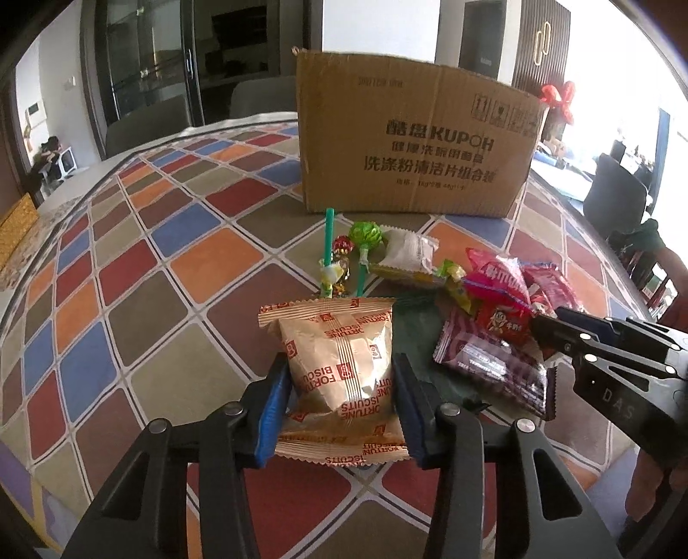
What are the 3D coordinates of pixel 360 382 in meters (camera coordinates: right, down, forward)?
(0.008, 0.036, 0.100)

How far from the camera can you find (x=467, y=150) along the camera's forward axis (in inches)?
7.48

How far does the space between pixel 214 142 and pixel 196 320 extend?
43.8cm

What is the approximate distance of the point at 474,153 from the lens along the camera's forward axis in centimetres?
19.2

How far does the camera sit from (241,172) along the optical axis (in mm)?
313

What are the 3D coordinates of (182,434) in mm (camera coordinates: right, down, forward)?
(-50, 45, 64)

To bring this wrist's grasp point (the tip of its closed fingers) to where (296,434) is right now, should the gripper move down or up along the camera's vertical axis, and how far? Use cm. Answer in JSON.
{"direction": "down", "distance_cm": 2.2}

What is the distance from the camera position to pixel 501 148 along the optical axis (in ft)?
0.607

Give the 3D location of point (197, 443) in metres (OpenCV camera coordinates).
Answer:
(-0.044, 0.046, 0.062)

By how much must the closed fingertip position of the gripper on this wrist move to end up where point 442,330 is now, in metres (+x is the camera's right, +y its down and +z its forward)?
(0.061, -0.012, 0.020)

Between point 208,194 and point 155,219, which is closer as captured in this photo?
point 155,219

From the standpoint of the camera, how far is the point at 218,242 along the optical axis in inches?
8.52

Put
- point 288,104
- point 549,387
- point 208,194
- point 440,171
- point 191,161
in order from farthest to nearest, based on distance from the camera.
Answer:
point 288,104 → point 191,161 → point 208,194 → point 440,171 → point 549,387

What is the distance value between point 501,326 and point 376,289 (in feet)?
0.300

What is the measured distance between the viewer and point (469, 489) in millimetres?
43

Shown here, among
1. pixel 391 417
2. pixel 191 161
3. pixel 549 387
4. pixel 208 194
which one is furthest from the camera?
pixel 191 161

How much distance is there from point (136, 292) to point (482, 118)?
1.079 feet

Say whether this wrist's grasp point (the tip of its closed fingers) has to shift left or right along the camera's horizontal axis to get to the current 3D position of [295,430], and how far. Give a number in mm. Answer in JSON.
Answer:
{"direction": "left", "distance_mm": 18}

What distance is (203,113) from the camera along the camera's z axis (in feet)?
3.836

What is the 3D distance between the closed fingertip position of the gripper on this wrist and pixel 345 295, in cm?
5.4

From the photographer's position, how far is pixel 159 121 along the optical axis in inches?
22.86

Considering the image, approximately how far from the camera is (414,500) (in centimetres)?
9.6

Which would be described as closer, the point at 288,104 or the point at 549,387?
the point at 549,387

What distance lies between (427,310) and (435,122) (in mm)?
150

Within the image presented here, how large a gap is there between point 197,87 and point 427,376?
174.5 centimetres

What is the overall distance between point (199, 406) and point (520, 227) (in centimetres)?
35.0
